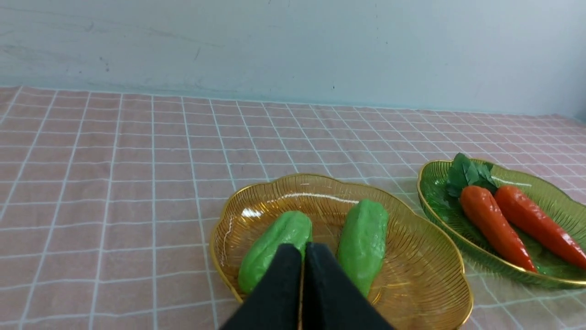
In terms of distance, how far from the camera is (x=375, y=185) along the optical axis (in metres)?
0.587

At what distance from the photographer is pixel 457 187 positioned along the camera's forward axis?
57.6 centimetres

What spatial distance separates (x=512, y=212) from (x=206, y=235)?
0.378m

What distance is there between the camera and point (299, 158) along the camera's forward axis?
0.612 m

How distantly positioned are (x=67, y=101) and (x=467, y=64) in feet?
2.492

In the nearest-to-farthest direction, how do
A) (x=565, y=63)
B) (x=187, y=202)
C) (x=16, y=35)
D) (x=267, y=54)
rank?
(x=187, y=202), (x=16, y=35), (x=267, y=54), (x=565, y=63)

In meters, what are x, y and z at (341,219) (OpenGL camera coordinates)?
(0.053, -0.056, -0.470)

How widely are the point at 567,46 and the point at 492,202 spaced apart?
0.655 m

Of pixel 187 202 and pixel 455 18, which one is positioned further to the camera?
pixel 455 18

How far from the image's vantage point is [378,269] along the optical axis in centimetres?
37.3

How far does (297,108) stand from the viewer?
77.3 centimetres

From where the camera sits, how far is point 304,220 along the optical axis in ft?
1.284

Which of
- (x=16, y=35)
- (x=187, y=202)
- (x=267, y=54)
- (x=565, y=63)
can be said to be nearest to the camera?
(x=187, y=202)

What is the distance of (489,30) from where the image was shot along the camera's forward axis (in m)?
0.846

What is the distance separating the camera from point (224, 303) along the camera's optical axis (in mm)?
359

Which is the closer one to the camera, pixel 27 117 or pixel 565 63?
pixel 27 117

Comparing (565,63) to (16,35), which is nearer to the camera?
(16,35)

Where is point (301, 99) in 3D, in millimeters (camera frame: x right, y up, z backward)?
(13, 138, -801)

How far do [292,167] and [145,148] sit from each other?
197mm

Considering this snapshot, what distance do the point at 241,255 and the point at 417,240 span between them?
186 millimetres

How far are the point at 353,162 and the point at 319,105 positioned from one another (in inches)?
8.45

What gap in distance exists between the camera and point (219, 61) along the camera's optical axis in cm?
69.9

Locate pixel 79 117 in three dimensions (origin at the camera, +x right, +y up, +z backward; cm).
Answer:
(-29.4, 7.2, -56.8)
